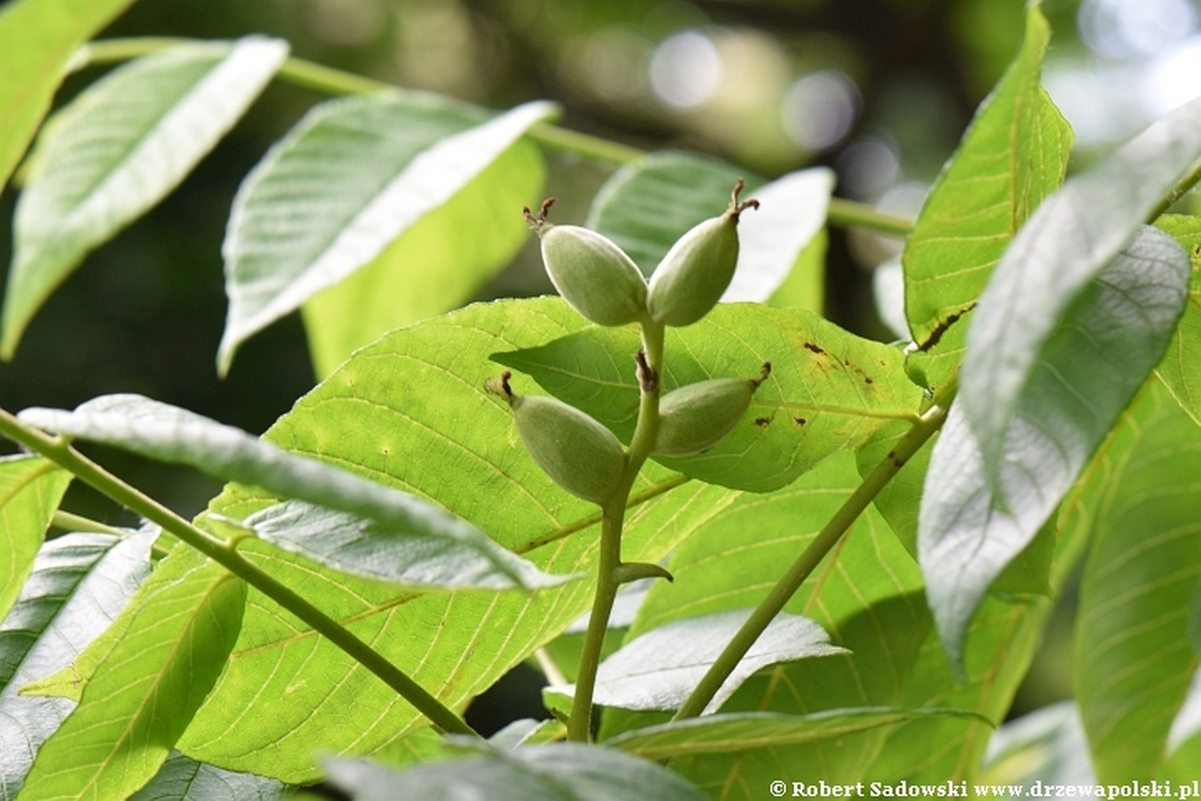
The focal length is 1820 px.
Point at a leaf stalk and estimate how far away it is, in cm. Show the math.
Position in the image: (816, 554)
Opposite edges: (676, 718), (953, 381)
Size in the image = √((953 - 676)² + (718 - 381)²) = 436 px
Real size ≈ 8.0 cm
Depth = focal length × real size / size in the image = 1820 × 8.0 / 436 = 33.4 cm
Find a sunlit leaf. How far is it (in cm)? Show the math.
Position in the image: (429, 633)
Opposite edges: (259, 773), (579, 317)
Size in the image = √((579 - 259)² + (773 - 317)²) = 557 px
Real size ≈ 11.0 cm
Depth = focal length × real size / size in the image = 1820 × 11.0 / 557 = 35.9 cm
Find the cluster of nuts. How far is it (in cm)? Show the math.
Position in the image: (639, 304)
Opposite edges: (582, 498), (739, 181)
Size in the image = √((739 - 582)² + (498 - 181)²) = 354 px
Real size ≈ 6.3 cm
Depth = focal length × real size / size in the image = 1820 × 6.3 / 354 = 32.4 cm
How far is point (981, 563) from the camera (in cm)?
27.7
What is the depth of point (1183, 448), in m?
0.451
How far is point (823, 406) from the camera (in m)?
0.354
